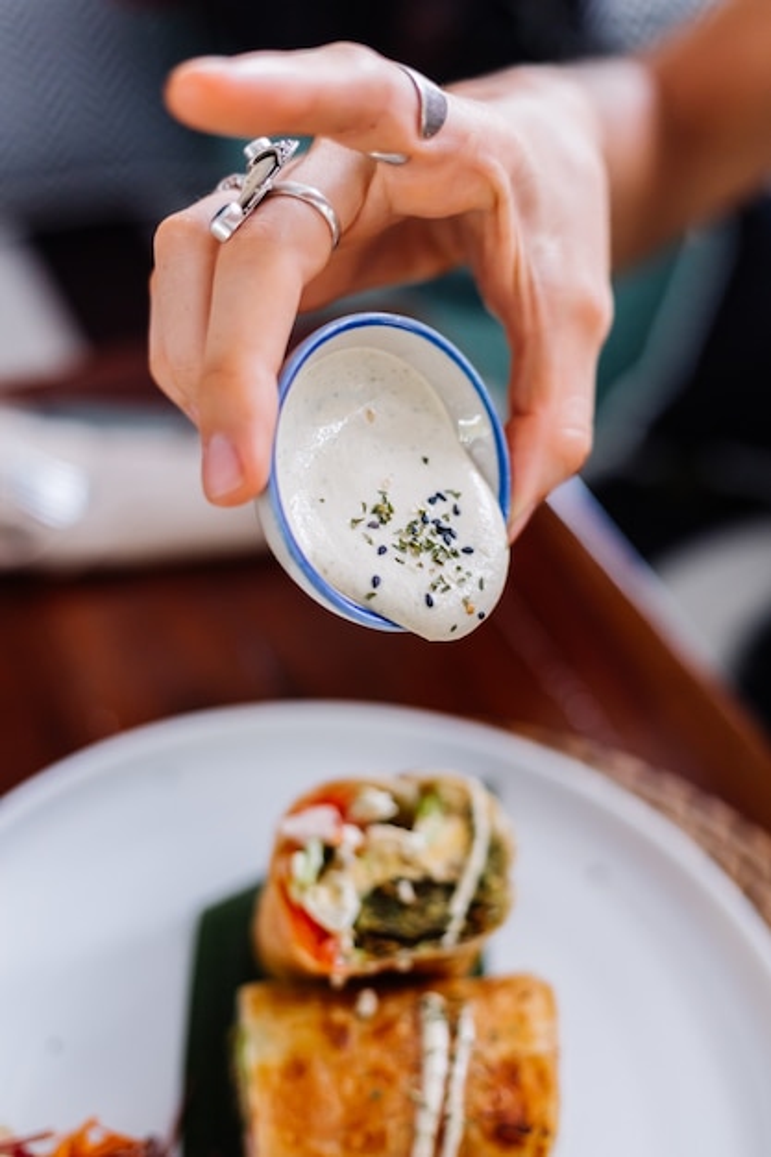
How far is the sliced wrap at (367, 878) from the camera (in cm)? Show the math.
Endpoints: (261, 890), (511, 890)
Real span ≈ 7.3 cm
Apparent span = 511 − 261 = 250 px
Focal length ≈ 1650 px
Distance from the camera = focal length × real span / apparent span = 1650 × 7.3 / 250 = 48.2 cm
